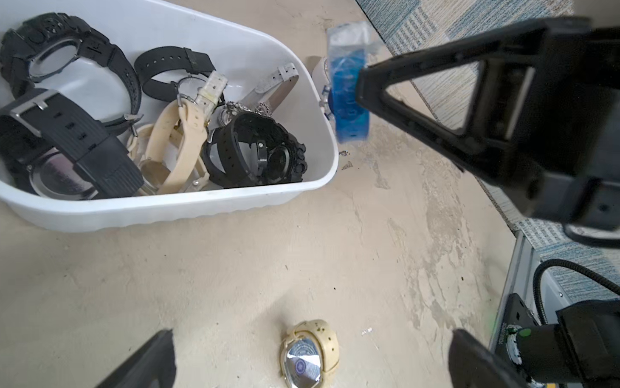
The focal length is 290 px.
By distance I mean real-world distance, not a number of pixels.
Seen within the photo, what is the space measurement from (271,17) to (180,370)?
16.46 inches

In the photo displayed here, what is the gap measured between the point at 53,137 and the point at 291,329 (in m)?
0.194

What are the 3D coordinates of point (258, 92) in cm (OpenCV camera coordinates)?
(-5.0, -9.4, 27.6)

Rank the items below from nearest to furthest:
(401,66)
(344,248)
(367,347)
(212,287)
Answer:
(401,66) → (212,287) → (367,347) → (344,248)

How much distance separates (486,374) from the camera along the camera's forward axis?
0.077 m

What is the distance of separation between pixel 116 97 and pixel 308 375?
9.91 inches

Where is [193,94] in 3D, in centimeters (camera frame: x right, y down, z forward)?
(-9.7, -7.8, 23.7)

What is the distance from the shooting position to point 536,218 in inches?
4.42

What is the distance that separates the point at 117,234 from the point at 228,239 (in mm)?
77

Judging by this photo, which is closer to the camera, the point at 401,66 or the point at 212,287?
the point at 401,66

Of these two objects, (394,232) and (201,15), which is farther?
(394,232)

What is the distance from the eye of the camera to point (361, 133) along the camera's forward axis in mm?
168

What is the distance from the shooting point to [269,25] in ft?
1.313

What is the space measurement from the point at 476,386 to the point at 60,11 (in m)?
0.296

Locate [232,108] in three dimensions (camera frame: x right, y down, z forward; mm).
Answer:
(-72, -75, 264)

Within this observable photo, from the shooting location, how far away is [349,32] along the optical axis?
14.5 centimetres

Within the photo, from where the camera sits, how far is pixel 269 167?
25.7cm

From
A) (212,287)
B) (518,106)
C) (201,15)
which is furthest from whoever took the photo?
(201,15)

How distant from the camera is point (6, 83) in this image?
0.591 feet

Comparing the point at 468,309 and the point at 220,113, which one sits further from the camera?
the point at 468,309

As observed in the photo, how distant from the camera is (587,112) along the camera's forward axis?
0.095 metres

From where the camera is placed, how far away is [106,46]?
21.2 centimetres

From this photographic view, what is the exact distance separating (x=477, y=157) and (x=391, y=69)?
5.6cm
